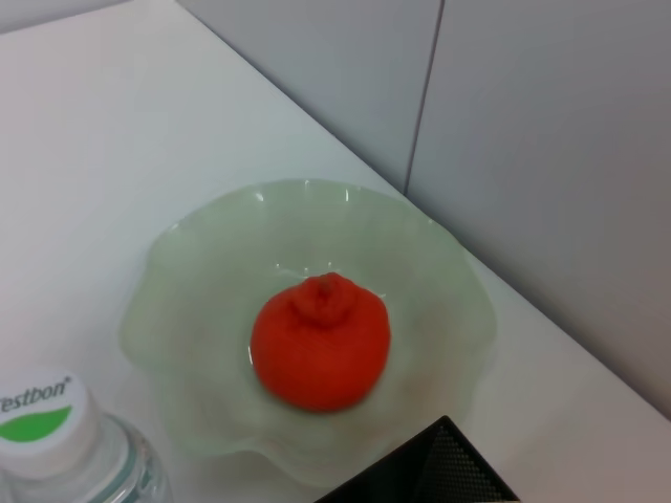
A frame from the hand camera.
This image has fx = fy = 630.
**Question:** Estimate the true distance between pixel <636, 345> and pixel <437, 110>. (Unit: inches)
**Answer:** 8.1

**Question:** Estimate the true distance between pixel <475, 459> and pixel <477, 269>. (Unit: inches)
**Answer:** 9.1

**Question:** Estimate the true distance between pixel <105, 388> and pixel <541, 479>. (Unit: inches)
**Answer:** 10.5

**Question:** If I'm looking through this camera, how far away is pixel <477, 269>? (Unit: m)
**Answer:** 0.478

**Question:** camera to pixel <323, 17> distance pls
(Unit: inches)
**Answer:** 20.4

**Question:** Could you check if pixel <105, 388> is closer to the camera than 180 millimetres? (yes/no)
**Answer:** no

